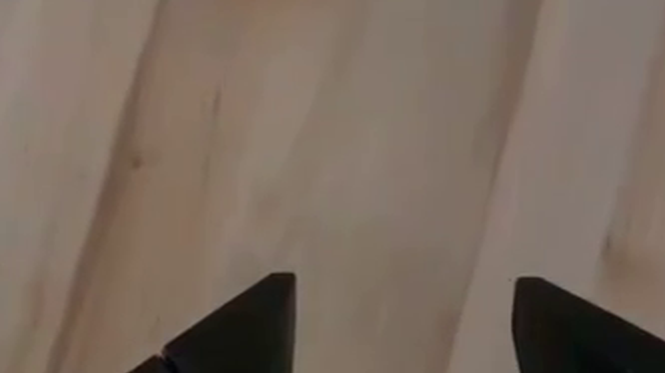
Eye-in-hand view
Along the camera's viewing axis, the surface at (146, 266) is 23cm out.
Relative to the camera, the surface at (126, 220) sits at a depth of 23cm.
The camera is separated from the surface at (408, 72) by 24cm.
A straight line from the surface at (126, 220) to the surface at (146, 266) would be 2cm long.
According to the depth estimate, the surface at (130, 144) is 24cm from the camera.
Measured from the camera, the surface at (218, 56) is 24cm away.
